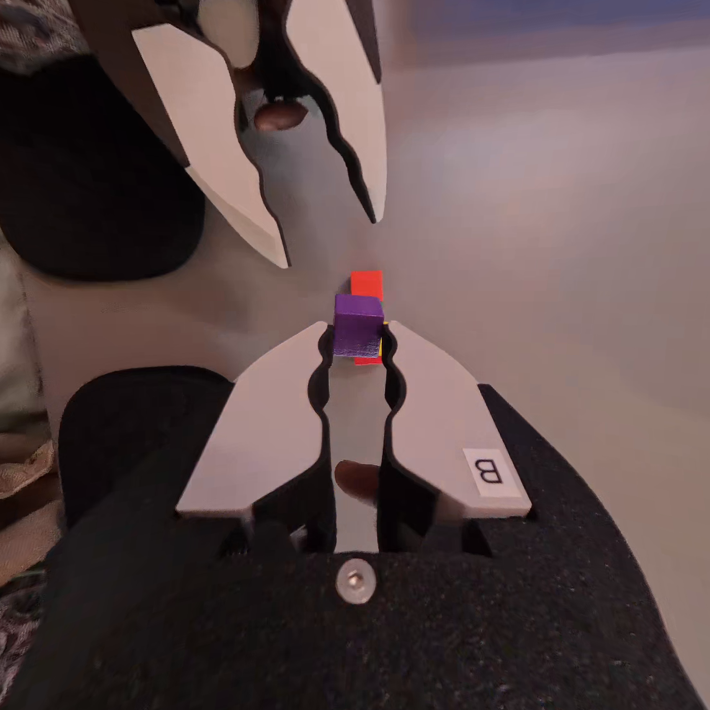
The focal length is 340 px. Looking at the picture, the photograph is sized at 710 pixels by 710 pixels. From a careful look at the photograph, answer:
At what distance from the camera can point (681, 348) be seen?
0.24 m

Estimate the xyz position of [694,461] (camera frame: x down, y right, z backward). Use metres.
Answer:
(0.078, 0.251, -0.245)

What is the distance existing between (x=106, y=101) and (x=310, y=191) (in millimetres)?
131

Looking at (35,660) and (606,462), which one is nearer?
(35,660)

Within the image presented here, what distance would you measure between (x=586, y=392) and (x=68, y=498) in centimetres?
36.4

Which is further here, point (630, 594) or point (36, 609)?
point (36, 609)

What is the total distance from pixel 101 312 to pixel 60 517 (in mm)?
140

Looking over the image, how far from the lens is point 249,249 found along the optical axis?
23.3 centimetres

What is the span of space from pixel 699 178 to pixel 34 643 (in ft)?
1.22

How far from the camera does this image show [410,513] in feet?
0.24

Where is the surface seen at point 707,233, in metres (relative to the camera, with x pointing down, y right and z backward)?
(-0.085, 0.247, -0.229)

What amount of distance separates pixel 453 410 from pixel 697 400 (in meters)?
0.27

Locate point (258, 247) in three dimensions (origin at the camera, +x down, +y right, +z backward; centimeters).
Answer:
(-5.0, -4.5, -15.6)

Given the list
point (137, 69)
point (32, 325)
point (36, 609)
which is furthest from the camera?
point (32, 325)

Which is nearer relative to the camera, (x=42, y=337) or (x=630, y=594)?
(x=630, y=594)

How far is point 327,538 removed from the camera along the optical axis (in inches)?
9.84

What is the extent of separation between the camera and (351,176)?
0.16 m

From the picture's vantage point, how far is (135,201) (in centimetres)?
21.3

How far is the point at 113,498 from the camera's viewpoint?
66mm

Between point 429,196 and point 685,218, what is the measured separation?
18.0 centimetres

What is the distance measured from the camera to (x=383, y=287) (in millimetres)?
235

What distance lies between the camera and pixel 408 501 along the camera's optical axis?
0.07 m

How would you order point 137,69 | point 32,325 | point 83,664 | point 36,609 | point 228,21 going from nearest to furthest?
point 83,664, point 137,69, point 228,21, point 36,609, point 32,325
